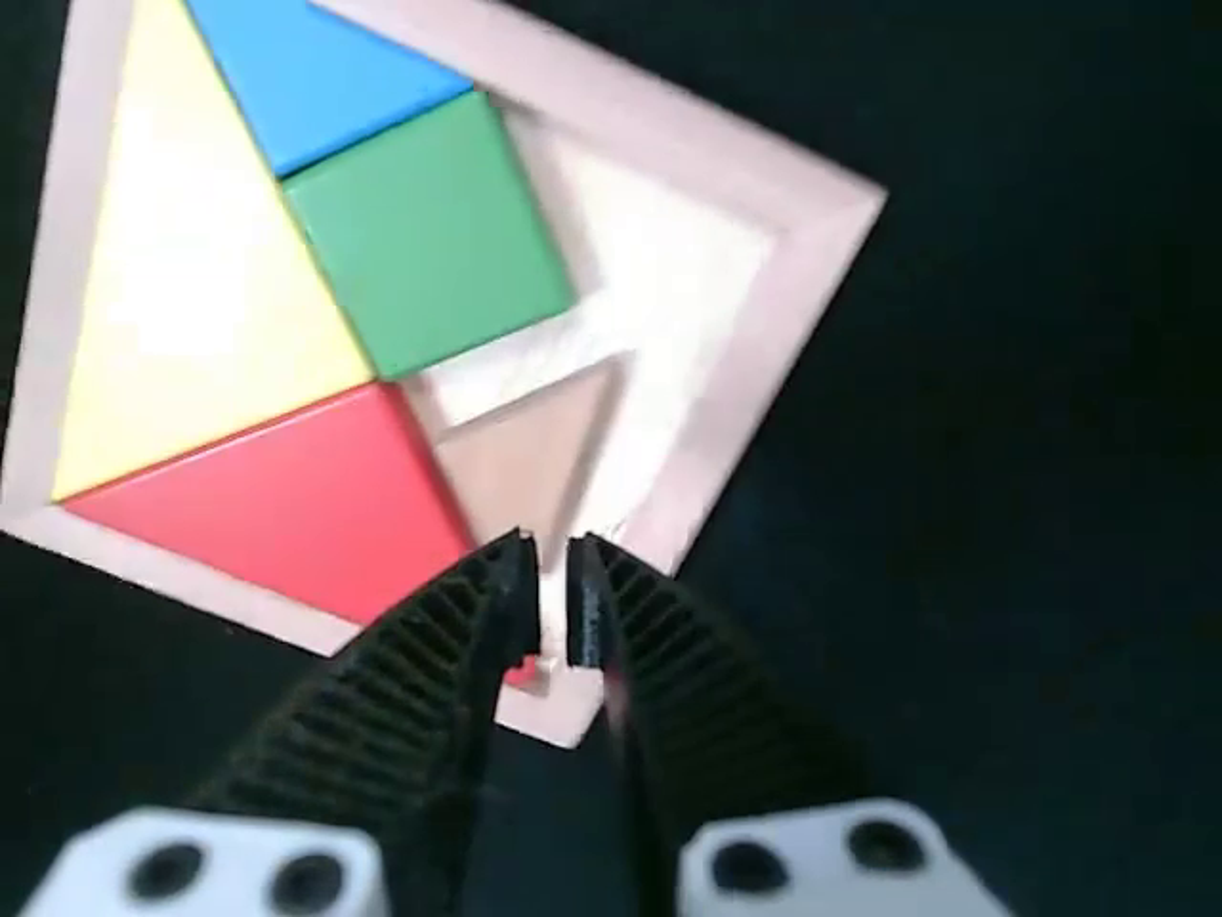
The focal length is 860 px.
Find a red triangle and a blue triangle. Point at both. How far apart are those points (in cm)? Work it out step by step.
Red triangle: pixel (289, 505), depth ≈ 16.0 cm
Blue triangle: pixel (316, 79), depth ≈ 13.0 cm
Gap across the image ≈ 6.7 cm
Depth gap = 16.0 − 13.0 = 3.0 cm
Total distance = √(gap across the image² + depth gap²) = √(6.7² + 3.0²) = 7.3 cm
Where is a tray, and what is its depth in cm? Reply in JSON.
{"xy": [802, 230], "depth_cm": 13.8}
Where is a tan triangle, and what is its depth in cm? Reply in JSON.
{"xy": [526, 449], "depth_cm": 15.9}
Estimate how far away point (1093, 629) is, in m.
0.171
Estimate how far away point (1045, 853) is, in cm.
19.4
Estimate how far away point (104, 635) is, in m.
0.179
